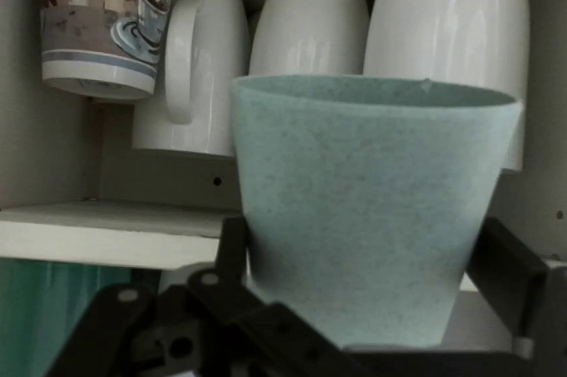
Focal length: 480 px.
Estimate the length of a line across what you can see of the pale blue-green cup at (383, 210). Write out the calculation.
Actual size ~ 7.0 cm
Endpoints: (243, 209), (485, 211)
Size in the image = sqrt((485 - 243)**2 + (211 - 209)**2) = 242 px
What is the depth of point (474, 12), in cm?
25.9
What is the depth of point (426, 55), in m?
0.27
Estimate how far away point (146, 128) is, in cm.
36.1
